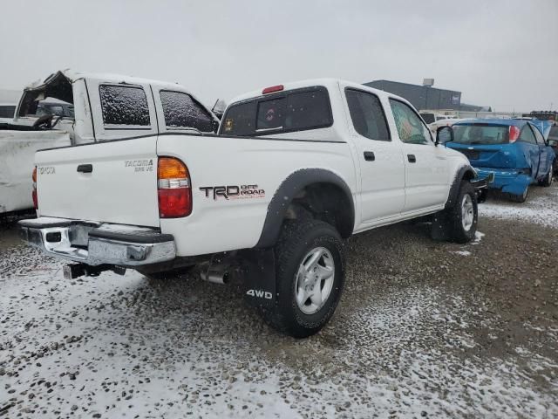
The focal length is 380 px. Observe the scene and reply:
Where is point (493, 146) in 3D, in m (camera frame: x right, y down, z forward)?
(4.27, -1.26, 7.58)

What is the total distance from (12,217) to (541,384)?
719 cm

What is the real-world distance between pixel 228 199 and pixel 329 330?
136 cm

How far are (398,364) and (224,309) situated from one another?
4.75ft

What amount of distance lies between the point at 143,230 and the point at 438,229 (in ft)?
13.6

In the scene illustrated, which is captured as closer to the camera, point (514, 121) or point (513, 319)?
point (513, 319)

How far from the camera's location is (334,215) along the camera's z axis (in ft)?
10.6

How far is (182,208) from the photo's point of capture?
2043mm

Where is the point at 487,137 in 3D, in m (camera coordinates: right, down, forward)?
(4.33, -1.49, 7.91)

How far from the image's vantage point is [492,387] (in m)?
2.22

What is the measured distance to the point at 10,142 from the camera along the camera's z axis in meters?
5.08

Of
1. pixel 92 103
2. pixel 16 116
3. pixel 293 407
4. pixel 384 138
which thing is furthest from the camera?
pixel 16 116

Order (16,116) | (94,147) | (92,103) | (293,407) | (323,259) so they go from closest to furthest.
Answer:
(293,407), (94,147), (323,259), (92,103), (16,116)

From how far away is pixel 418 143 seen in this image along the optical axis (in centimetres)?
433

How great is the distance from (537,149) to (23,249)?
9.93 meters

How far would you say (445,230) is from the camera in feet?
16.6

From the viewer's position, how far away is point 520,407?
206 cm

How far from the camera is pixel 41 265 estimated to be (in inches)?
168

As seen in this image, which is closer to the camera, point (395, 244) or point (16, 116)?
point (395, 244)

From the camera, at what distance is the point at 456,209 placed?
4914mm

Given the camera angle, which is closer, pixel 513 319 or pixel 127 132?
pixel 513 319

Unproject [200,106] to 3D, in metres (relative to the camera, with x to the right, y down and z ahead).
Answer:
(-1.22, -1.60, 5.97)

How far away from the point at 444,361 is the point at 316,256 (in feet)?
3.51
